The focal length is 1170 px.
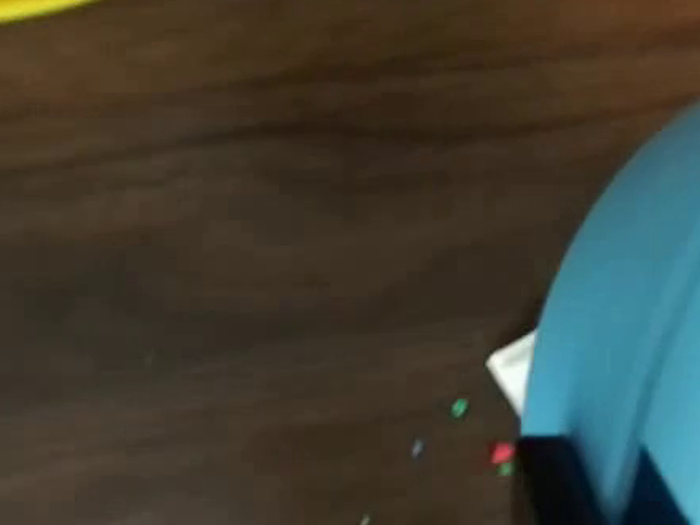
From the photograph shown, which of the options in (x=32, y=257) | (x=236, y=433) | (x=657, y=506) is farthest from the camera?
(x=236, y=433)

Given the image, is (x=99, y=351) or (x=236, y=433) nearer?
(x=99, y=351)

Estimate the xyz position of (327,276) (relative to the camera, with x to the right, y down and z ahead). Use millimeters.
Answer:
(-6, 4, 320)

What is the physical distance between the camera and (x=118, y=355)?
1.015 ft

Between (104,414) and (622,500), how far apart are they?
0.660 feet

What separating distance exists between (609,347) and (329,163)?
16.2 cm

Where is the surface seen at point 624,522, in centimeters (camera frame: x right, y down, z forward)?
(3.3, 3.1, 13.9)

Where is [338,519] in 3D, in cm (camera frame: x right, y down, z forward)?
(-0.4, 8.0, 35.8)

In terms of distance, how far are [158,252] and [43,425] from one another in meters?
0.057

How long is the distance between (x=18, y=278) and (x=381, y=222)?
0.096 metres

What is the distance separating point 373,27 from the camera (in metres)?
0.295

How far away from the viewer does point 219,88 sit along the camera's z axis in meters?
0.289

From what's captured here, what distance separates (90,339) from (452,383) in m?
0.109

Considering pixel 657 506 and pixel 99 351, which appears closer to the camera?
pixel 657 506

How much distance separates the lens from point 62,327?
0.987 feet

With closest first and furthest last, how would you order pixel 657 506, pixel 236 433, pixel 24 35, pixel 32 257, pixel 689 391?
pixel 657 506 < pixel 689 391 < pixel 24 35 < pixel 32 257 < pixel 236 433

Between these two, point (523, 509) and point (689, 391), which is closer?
point (523, 509)

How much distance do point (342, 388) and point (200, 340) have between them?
0.046m

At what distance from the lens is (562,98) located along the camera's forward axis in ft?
1.052

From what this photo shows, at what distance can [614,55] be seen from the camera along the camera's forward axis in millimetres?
321

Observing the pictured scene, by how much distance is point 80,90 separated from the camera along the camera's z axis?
278mm

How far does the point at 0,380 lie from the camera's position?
0.301 meters

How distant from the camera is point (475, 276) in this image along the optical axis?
1.102ft
